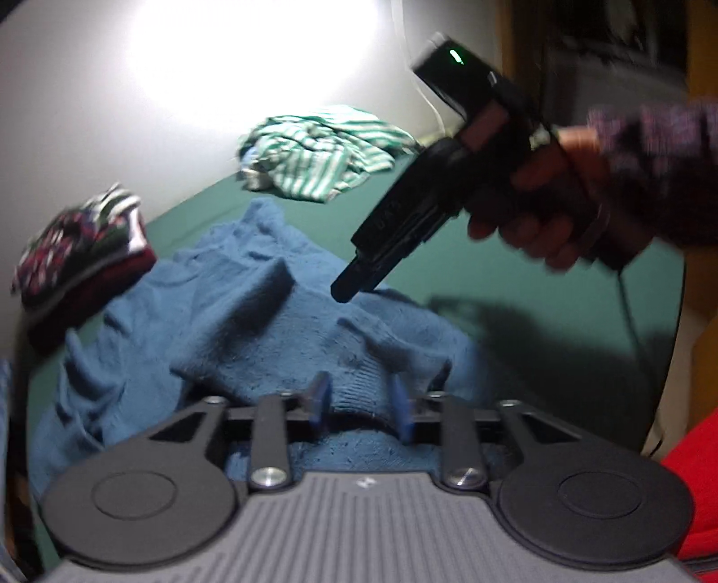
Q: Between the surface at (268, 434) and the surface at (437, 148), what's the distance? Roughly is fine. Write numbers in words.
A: sixteen centimetres
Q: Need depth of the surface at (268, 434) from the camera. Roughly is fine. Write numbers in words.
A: eight centimetres
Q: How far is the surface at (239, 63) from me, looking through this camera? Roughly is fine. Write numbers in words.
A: fifty-five centimetres
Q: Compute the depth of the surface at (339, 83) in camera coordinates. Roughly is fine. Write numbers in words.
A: seventy-four centimetres
